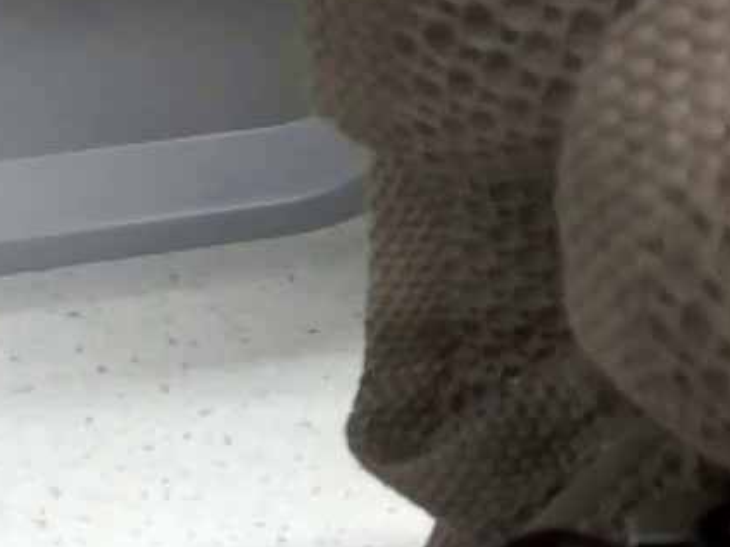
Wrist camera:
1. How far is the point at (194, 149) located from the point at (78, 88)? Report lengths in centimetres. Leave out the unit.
2.7
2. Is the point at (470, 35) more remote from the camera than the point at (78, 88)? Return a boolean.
false
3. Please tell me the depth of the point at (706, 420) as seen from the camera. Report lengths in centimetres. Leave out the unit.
12.0
